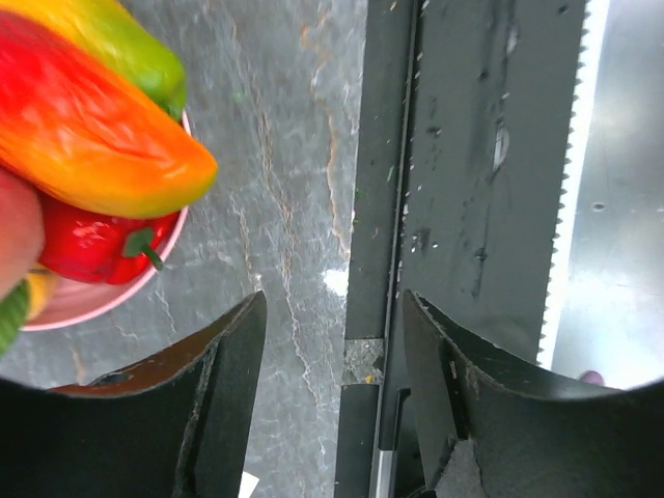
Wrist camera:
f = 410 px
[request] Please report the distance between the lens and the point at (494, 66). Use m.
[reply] Approximately 0.272 m
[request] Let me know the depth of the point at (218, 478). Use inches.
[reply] Approximately 3.4 in
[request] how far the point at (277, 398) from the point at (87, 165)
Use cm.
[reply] Approximately 20.5 cm
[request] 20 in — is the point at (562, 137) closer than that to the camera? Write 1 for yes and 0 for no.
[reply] 1
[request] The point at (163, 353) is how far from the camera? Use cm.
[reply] Approximately 9.0 cm
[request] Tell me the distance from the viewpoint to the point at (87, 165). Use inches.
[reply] Approximately 5.9 in
